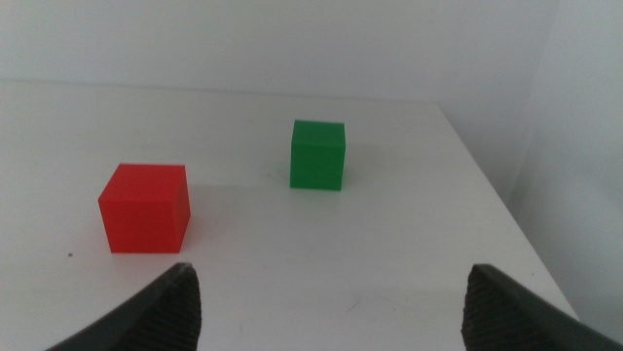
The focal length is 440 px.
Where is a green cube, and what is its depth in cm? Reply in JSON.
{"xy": [318, 154], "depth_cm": 41.6}
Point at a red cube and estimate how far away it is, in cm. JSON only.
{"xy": [144, 207], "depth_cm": 32.0}
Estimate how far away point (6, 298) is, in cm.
29.1
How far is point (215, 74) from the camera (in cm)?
61.5
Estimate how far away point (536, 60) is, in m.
0.626
